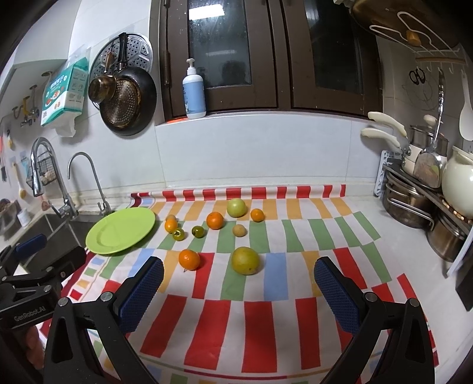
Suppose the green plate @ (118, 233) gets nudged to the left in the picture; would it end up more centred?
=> no
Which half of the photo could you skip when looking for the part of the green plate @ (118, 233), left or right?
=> right
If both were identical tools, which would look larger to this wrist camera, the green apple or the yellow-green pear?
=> the yellow-green pear
